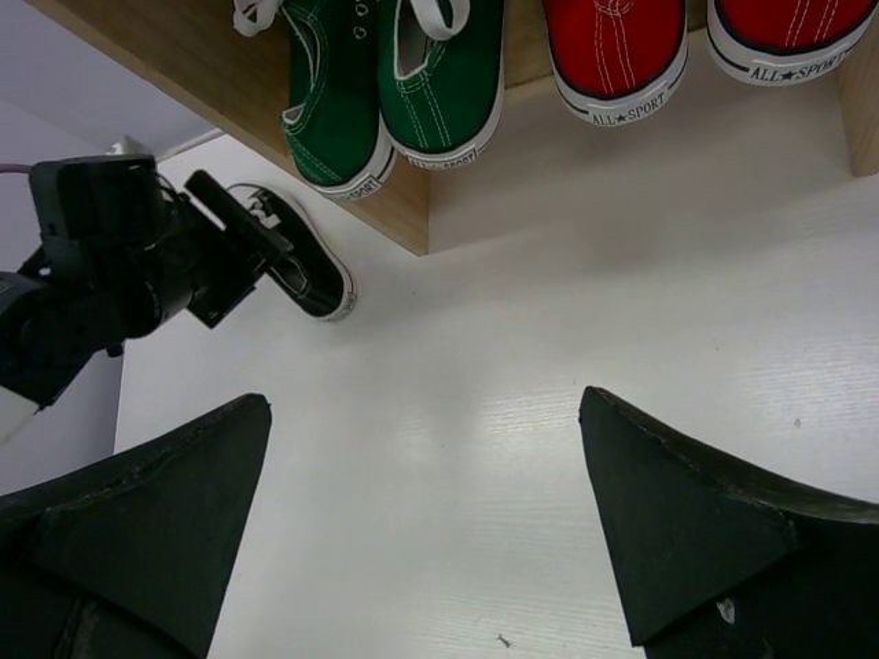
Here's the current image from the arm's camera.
Q1. Treating the image as a 2D array with row 0 at the bottom, is the black shoe at (312, 275) in a higher-numbered row than the green shoe at (441, 88)?
A1. no

Q2. Suppose the black shoe at (312, 275) were placed in the green shoe at (441, 88)'s spot. Would it appear larger in the camera image than it does now?
A2. yes

